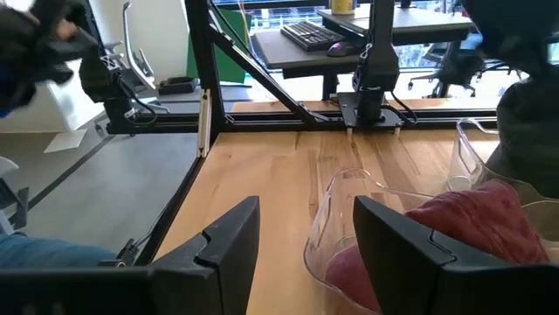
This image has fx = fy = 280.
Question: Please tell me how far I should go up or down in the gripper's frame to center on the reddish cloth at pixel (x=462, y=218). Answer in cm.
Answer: The gripper should go 8.7 cm down.

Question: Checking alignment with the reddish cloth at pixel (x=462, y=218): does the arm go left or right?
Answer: The answer is right.

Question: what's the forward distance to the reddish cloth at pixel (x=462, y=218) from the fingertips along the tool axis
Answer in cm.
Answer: About 12.7 cm along the axis.

